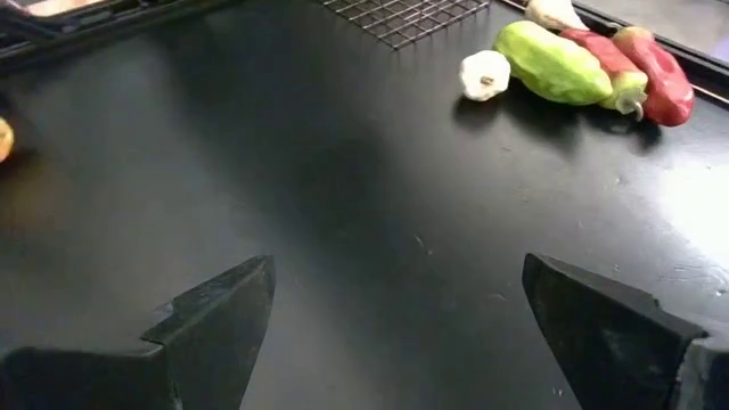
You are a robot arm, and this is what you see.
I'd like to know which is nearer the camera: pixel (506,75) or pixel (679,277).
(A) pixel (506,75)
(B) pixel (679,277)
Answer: (B)
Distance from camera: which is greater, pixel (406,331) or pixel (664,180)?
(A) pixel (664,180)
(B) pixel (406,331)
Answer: (A)
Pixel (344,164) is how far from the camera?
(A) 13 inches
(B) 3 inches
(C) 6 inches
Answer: (A)
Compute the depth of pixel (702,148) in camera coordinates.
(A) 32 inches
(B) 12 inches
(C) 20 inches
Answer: (B)
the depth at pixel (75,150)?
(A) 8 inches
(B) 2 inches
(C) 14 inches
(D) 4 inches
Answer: (C)
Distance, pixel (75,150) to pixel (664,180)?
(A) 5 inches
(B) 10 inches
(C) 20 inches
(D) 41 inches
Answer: (C)
